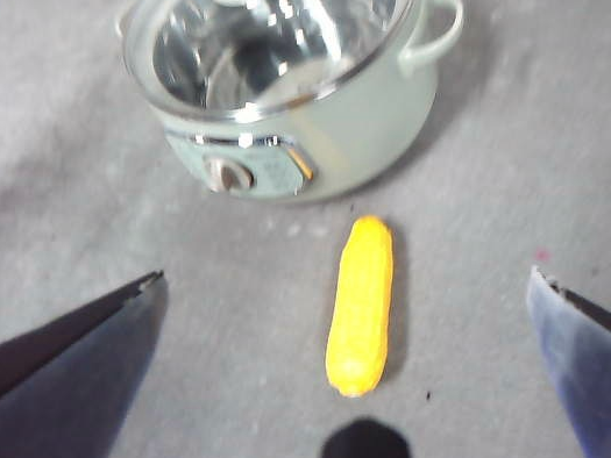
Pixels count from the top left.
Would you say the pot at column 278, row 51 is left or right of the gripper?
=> Left
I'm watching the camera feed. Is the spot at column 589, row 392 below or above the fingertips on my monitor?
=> Below
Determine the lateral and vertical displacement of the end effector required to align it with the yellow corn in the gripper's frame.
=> Left: 0.1 cm / down: 15.8 cm
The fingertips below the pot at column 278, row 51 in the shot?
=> Yes
